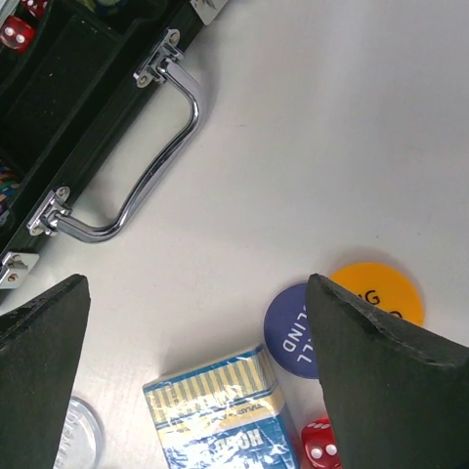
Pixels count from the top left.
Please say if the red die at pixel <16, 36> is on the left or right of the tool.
Left.
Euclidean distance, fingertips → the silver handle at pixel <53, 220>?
12.3 centimeters.
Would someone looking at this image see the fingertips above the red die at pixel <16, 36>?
No.
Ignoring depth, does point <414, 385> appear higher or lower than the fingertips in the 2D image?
Lower.
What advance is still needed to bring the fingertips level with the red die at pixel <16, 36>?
18.4 centimeters.
